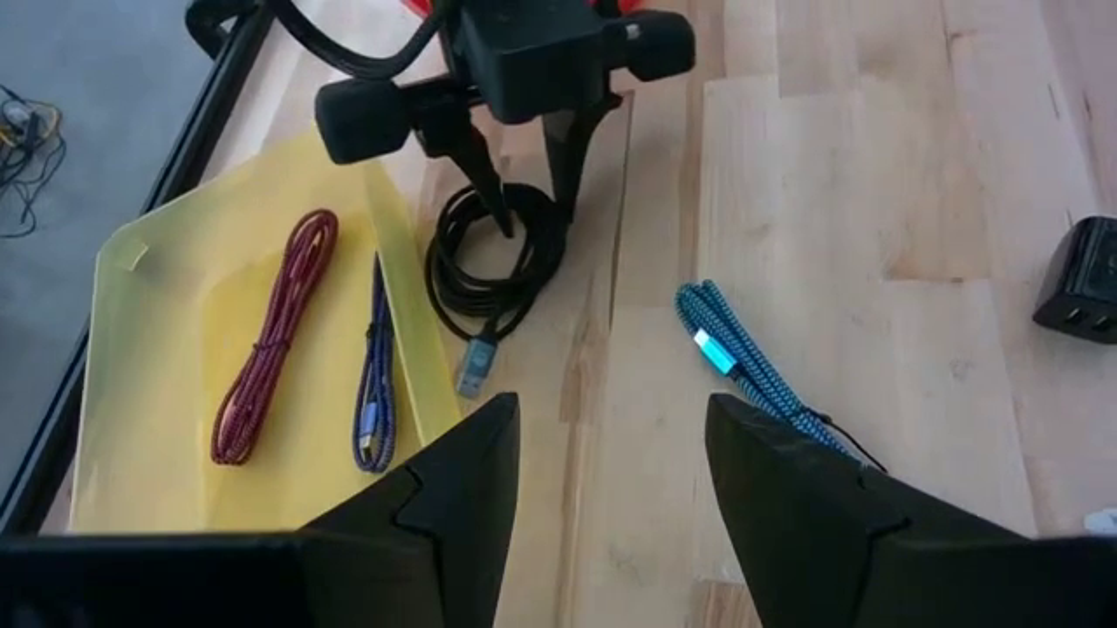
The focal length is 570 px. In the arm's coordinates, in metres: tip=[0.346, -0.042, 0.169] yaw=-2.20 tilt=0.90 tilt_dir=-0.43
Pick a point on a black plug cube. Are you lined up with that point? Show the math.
Black plug cube: at (1075, 311)
Spot straight below the gripper: (677, 543)
Offset right in the image: about 0.168 m
Offset up in the image: about 0.075 m
Image right, in the arm's axes = (cos(yaw), sin(yaw)) = (cos(-2.20), sin(-2.20)) = (-0.589, -0.808)
Image up, in the arm's axes = (-sin(yaw), cos(yaw)) = (0.808, -0.589)
Move = offset right * image right + offset up * image up = 0.168 * (-0.589, -0.808) + 0.075 * (0.808, -0.589) = (-0.038, -0.180) m
New position = tip + move = (0.346, -0.042) + (-0.038, -0.180) = (0.308, -0.222) m
Length of the move = sqrt((-0.038)^2 + (-0.180)^2) = 0.184 m
Lined up (within 0.02 m)? 0.184 >= 0.02, so no
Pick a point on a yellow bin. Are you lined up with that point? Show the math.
Yellow bin: at (187, 264)
Spot straight below the gripper: (677, 543)
Offset right in the image: about -0.311 m
Offset up in the image: about 0.188 m
Image right, in the arm's axes = (cos(yaw), sin(yaw)) = (cos(-2.20), sin(-2.20)) = (-0.589, -0.808)
Image up, in the arm's axes = (-sin(yaw), cos(yaw)) = (0.808, -0.589)
Move = offset right * image right + offset up * image up = -0.311 * (-0.589, -0.808) + 0.188 * (0.808, -0.589) = (0.335, 0.141) m
New position = tip + move = (0.346, -0.042) + (0.335, 0.141) = (0.681, 0.099) m
Length of the move = sqrt(0.335^2 + 0.141^2) = 0.363 m
Lined up (within 0.02 m)? 0.363 >= 0.02, so no
